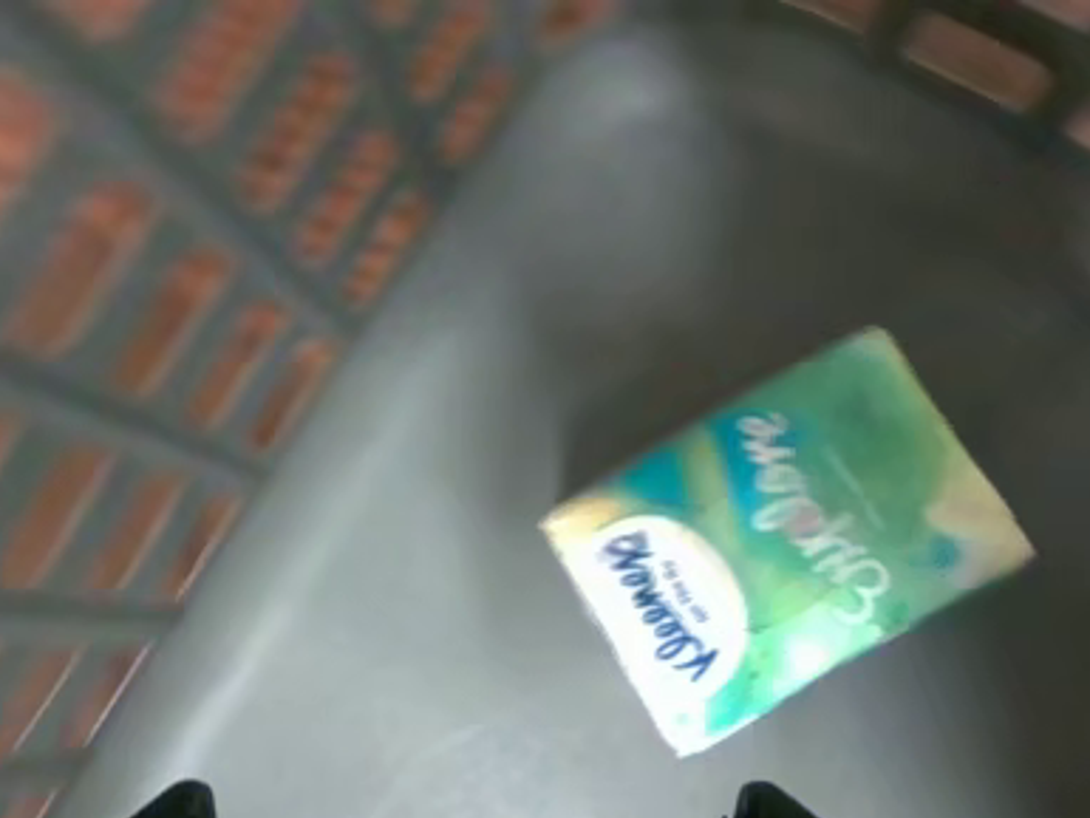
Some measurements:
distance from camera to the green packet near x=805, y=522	16.4 cm
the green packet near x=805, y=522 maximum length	7.2 cm
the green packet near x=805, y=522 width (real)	4.9 cm
